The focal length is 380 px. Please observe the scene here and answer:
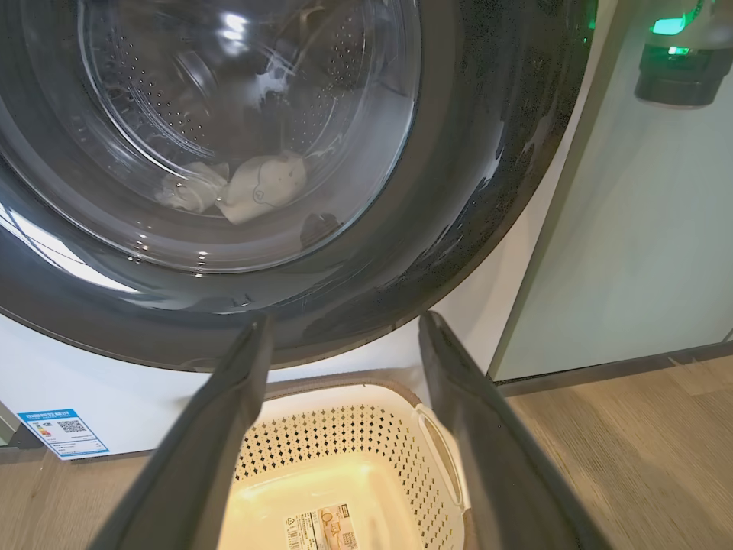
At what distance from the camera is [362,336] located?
0.356m

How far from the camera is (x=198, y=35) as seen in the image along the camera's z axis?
254 mm

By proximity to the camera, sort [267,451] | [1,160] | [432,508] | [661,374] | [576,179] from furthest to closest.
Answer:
[661,374] → [267,451] → [432,508] → [576,179] → [1,160]

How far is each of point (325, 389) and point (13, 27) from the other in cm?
42.8

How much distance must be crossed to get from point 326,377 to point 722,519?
1.815 feet

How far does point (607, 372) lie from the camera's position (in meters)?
0.664

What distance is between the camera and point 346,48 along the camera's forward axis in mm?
265

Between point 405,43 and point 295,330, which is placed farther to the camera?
point 295,330

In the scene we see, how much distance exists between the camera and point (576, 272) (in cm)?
42.9

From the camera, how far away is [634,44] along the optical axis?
10.82 inches

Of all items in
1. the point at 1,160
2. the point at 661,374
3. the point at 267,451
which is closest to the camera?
the point at 1,160

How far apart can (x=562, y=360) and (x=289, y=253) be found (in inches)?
17.01

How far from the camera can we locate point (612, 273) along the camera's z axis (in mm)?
445

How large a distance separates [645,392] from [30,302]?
2.786 ft

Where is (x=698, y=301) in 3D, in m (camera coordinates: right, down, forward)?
(0.461, 0.037, 0.526)

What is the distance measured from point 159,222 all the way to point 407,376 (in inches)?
13.59

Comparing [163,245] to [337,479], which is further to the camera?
[337,479]

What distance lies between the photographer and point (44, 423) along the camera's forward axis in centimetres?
43.5

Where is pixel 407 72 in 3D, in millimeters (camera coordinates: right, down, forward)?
(29, -145, 264)

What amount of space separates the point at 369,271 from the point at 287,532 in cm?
35.9

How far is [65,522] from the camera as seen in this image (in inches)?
18.43

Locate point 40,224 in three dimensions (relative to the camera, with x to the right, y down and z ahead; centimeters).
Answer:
(-25.1, -3.9, 26.7)
